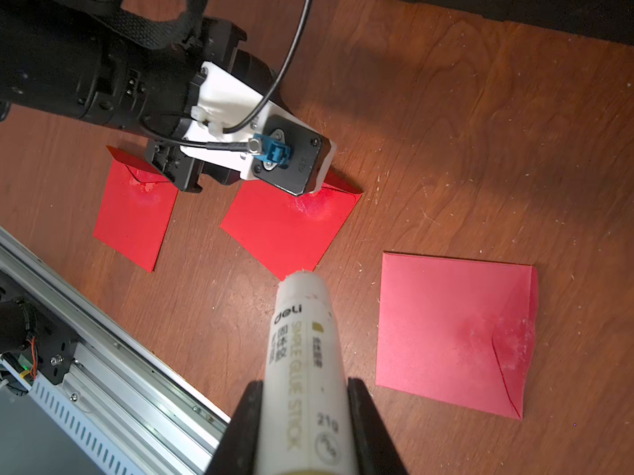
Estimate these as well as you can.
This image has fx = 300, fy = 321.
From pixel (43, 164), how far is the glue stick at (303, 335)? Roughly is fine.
approx. 551 millimetres

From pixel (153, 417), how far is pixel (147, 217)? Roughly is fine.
approx. 227 millimetres

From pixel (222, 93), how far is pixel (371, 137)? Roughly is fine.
approx. 148 millimetres

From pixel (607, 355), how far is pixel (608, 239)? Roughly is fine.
approx. 83 millimetres

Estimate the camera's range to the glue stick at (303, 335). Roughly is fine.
approx. 89 millimetres

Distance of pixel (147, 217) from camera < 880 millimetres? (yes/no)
yes

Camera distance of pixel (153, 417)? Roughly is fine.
approx. 367 millimetres

